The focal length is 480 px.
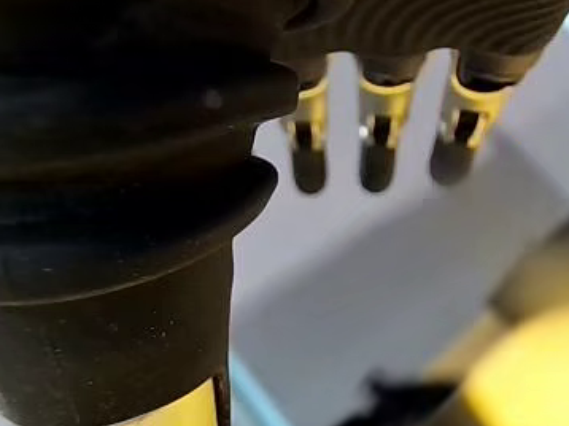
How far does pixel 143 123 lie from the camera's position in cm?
5.0

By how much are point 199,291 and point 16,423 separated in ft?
0.109

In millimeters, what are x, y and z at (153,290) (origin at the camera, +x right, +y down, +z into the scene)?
(-17, 10, 62)

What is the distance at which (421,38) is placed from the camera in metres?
0.084

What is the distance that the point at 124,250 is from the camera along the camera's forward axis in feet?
0.182

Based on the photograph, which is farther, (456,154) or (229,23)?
(456,154)

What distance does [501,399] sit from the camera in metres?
0.223

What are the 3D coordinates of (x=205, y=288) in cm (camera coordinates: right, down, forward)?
(-1.1, 1.1, 6.8)

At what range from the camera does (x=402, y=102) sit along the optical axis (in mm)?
156

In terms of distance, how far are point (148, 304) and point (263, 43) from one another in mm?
36

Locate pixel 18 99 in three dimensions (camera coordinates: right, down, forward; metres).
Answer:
(-0.025, -0.011, 0.047)

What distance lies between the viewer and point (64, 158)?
49 mm

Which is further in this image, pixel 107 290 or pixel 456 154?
pixel 456 154

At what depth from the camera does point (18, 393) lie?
0.213 feet

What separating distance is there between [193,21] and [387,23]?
0.133 ft

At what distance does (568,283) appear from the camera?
0.255 m

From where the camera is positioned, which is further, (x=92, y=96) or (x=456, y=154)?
(x=456, y=154)

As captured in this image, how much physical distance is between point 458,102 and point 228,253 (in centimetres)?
9.7

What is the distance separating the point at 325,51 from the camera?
95 mm

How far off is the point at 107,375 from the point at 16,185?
0.028 metres

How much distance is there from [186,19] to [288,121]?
0.335 ft
